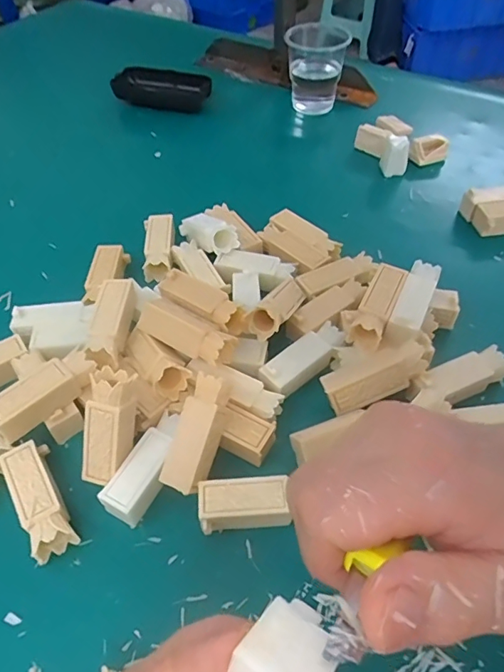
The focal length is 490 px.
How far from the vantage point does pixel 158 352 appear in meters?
0.288

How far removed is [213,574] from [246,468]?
5.8 cm

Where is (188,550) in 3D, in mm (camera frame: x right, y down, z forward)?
(-33, 111, 253)

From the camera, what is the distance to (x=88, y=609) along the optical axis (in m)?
0.237

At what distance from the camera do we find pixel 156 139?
531 millimetres

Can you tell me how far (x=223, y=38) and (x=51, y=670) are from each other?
26.32 inches

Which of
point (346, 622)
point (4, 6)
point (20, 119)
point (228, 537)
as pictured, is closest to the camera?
point (346, 622)

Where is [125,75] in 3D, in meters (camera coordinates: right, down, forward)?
(-0.147, -0.303, 0.571)

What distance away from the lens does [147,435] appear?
276mm

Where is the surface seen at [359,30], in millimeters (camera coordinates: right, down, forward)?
(443, -1254, 2018)

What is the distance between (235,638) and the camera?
4.44 inches

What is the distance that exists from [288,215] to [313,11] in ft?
8.199

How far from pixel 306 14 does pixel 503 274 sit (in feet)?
8.383

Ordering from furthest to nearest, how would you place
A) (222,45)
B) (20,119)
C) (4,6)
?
1. (4,6)
2. (222,45)
3. (20,119)

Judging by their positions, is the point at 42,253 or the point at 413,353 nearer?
the point at 413,353

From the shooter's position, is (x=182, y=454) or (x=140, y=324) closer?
(x=182, y=454)

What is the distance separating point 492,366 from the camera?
300 millimetres

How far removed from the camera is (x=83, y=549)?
0.254 meters

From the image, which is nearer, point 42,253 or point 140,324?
point 140,324

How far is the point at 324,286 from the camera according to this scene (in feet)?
1.144

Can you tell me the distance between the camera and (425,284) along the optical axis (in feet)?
1.055

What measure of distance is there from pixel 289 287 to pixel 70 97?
1.322 ft

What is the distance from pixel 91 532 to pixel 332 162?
1.301 ft
